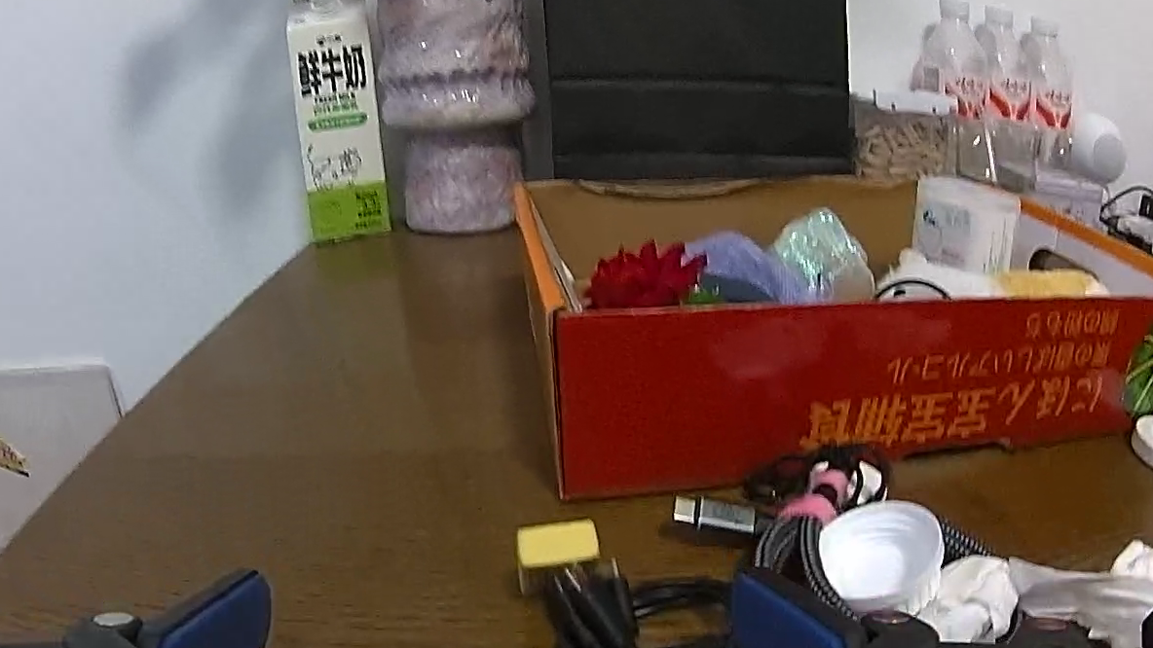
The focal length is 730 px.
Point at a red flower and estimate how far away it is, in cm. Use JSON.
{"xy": [646, 275], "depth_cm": 28.2}
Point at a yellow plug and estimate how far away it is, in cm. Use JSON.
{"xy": [558, 548], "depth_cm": 19.0}
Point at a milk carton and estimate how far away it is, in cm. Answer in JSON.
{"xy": [339, 115], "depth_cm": 59.4}
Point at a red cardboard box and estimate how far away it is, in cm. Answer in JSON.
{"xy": [850, 407], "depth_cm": 23.7}
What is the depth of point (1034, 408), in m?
0.24
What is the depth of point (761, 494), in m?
0.24
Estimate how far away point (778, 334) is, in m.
0.22
